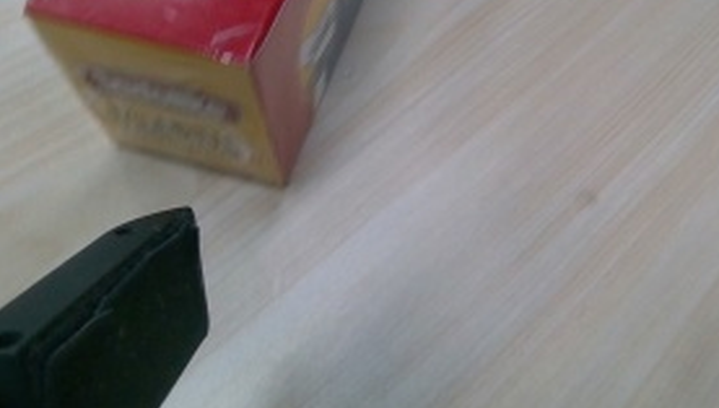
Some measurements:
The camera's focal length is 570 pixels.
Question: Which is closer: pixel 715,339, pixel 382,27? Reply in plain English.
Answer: Pixel 715,339, it seems.

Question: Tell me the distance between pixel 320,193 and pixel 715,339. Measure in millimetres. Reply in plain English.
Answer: About 119 millimeters apart.

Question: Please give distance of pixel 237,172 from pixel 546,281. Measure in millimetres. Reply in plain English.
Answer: Approximately 93 millimeters.

